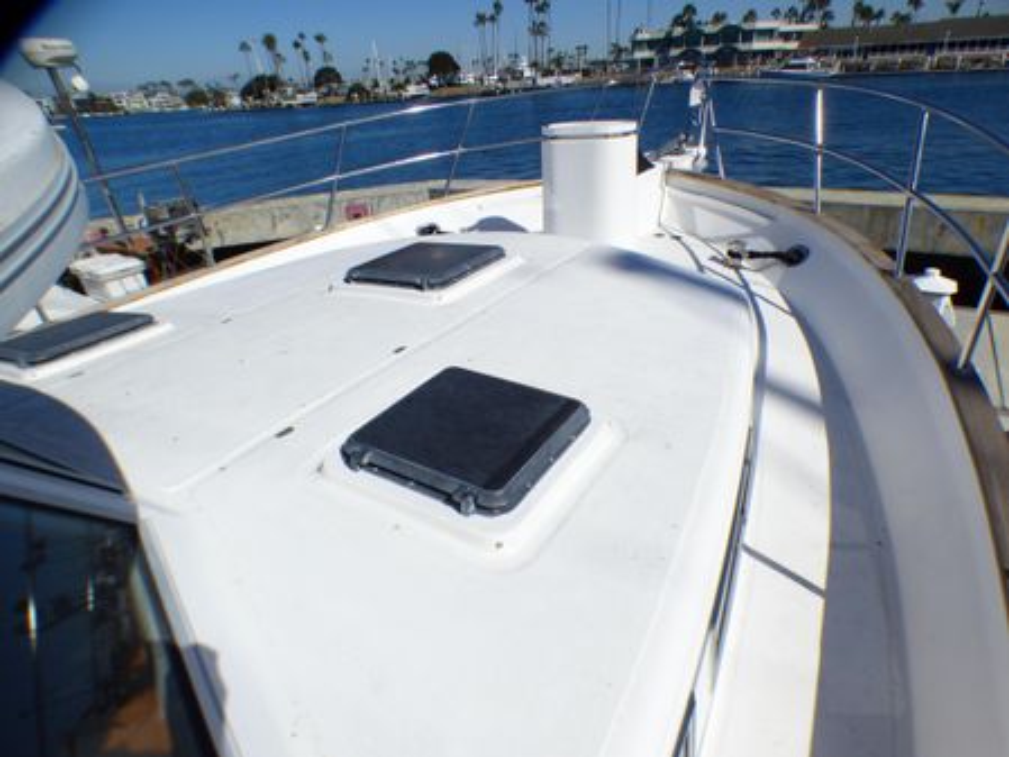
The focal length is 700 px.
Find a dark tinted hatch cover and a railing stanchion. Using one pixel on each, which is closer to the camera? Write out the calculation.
Dark tinted hatch cover: pixel (468, 439), depth ≈ 171.7 cm
Railing stanchion: pixel (911, 189), depth ≈ 244.6 cm
Compare the depths: 171.7 < 244.6
Answer: dark tinted hatch cover
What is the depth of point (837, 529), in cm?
204.2
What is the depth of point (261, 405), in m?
2.017
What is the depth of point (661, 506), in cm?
167.3
